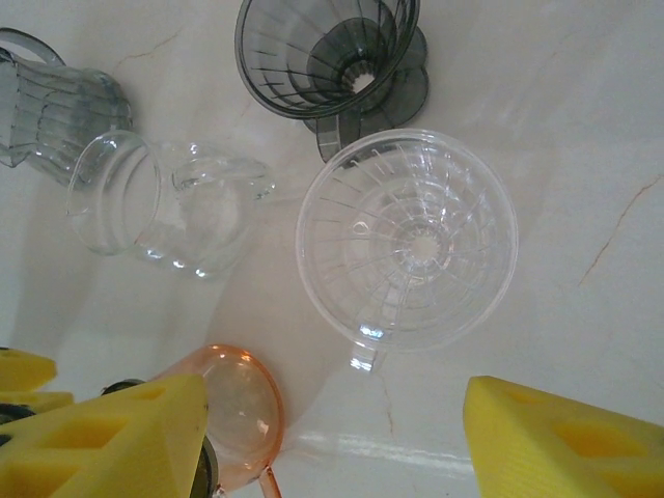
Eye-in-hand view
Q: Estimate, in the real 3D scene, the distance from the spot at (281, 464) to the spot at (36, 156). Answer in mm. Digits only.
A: 305
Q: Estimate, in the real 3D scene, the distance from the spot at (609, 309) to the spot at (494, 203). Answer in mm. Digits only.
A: 112
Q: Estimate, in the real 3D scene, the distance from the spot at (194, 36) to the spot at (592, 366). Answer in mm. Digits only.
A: 387
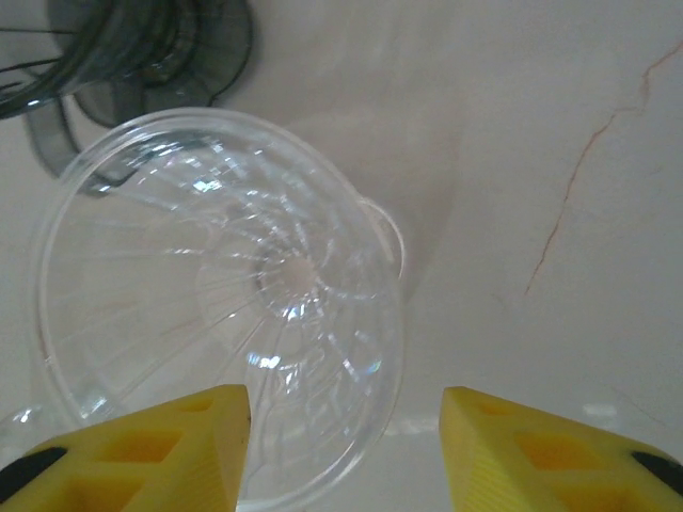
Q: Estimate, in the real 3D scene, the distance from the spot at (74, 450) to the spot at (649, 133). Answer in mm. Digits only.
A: 185
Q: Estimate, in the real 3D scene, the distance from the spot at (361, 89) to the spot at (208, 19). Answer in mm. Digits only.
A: 69
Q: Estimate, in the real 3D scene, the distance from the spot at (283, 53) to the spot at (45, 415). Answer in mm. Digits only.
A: 231
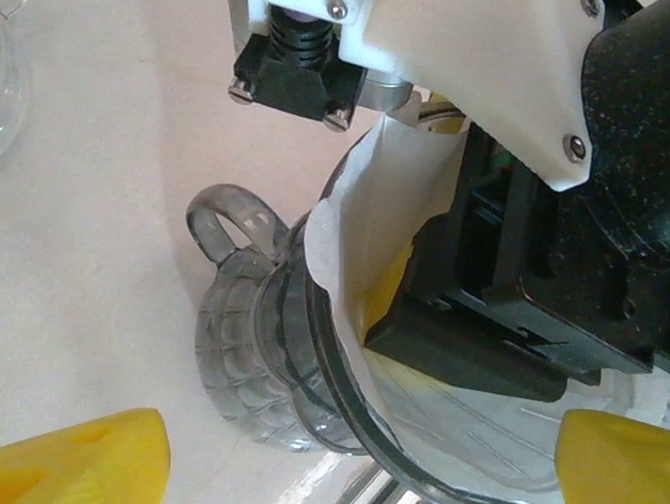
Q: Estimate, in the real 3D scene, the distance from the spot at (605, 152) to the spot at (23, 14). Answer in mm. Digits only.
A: 292
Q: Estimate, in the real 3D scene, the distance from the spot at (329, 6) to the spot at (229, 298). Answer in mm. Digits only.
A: 171
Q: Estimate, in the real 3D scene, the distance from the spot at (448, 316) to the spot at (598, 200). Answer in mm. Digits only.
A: 43
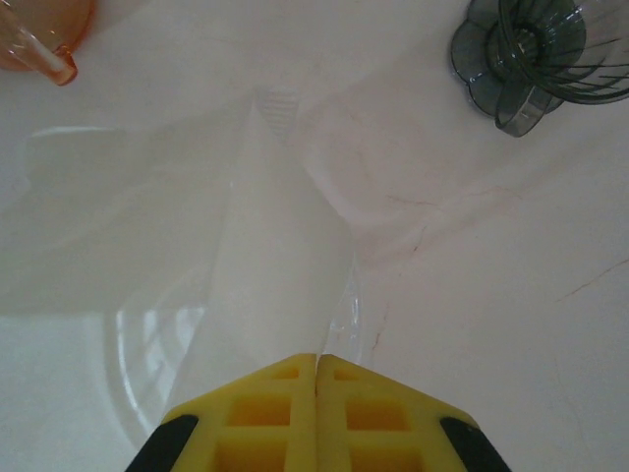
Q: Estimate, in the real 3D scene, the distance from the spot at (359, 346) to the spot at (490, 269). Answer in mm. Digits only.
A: 117
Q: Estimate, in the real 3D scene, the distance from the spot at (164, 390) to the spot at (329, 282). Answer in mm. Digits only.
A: 152
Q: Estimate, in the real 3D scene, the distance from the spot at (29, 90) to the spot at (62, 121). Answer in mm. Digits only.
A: 29
